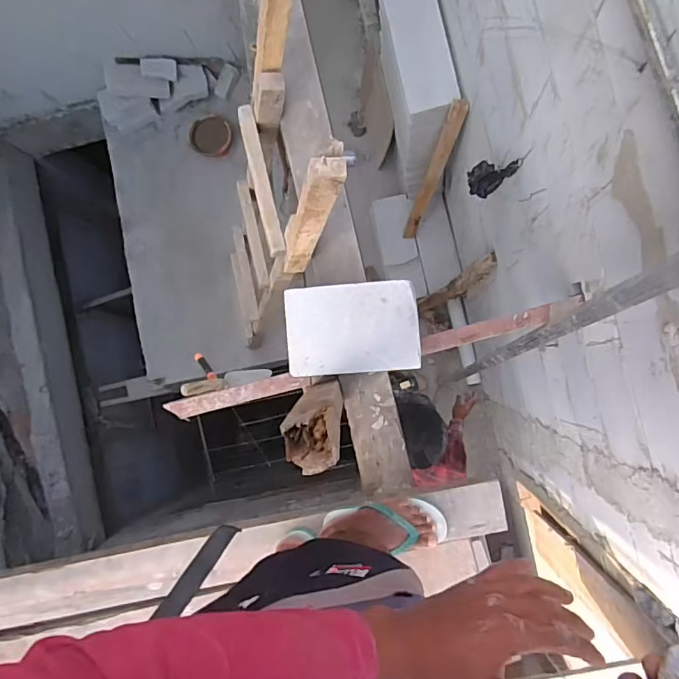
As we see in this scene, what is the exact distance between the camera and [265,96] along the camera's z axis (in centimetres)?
111.2

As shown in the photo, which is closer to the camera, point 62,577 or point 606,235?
point 606,235

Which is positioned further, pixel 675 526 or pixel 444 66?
pixel 444 66

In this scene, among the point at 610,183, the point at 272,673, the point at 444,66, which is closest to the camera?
the point at 272,673

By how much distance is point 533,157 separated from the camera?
128.2 centimetres

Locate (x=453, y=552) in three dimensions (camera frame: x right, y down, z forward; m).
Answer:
(0.254, 0.470, 1.087)

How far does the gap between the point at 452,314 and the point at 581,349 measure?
65.78 inches

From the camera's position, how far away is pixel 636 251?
2.822ft

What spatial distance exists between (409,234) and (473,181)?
114.8cm

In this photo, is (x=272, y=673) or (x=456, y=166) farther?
(x=456, y=166)

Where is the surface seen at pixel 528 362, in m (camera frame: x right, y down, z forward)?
(0.687, 0.082, 1.767)

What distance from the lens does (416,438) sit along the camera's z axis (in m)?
1.48

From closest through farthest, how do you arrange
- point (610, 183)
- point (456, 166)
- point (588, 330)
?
point (610, 183)
point (588, 330)
point (456, 166)

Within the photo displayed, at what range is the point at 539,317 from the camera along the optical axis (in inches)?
47.14

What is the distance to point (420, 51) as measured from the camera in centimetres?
185.5

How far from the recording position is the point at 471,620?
38.6 centimetres

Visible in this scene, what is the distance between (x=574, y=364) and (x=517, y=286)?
46.3 cm

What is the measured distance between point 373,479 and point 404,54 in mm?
1582

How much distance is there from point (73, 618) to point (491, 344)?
219.0cm

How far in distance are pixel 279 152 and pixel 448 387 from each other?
1985mm

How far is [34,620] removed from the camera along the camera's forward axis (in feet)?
3.91

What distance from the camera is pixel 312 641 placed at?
0.36m

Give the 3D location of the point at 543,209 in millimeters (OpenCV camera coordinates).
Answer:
(540, -343, 1290)
